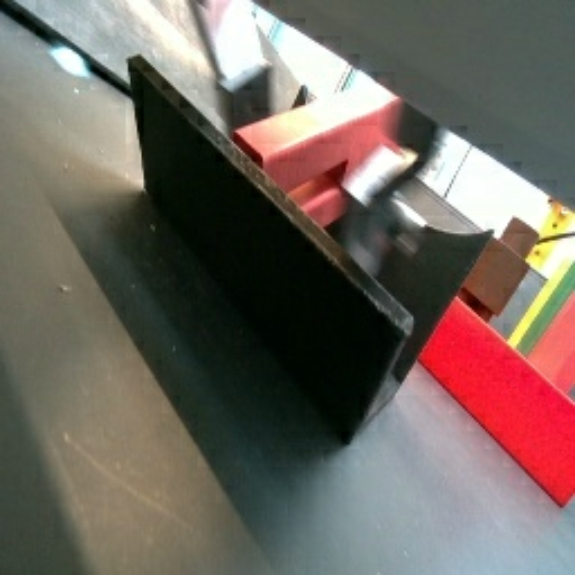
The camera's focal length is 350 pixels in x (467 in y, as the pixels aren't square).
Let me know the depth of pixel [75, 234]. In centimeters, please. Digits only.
9.6
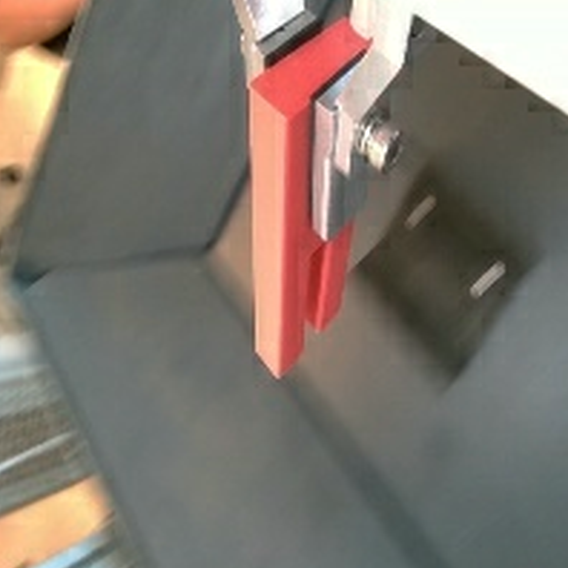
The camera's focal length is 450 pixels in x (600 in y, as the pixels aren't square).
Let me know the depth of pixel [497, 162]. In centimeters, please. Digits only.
39.4
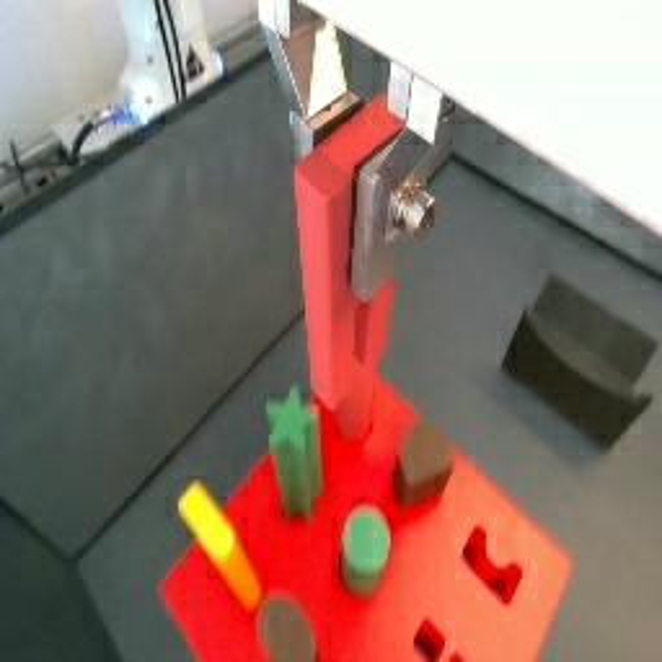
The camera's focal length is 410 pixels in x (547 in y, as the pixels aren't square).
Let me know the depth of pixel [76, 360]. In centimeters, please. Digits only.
36.8
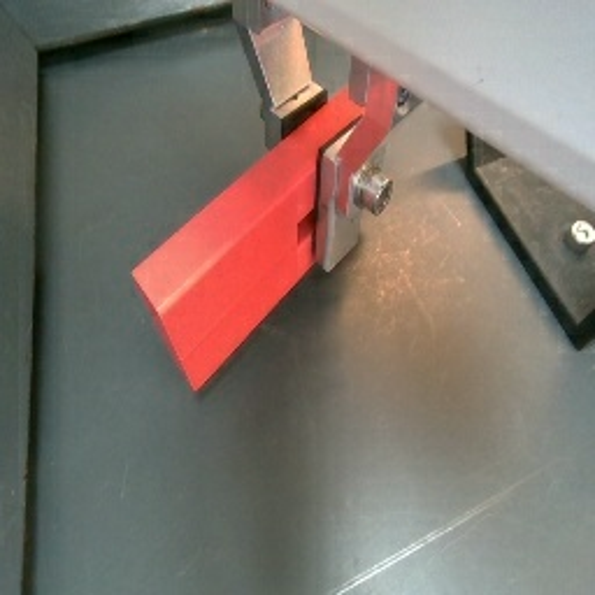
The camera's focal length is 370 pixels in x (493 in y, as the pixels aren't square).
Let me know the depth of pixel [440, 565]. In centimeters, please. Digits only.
11.7
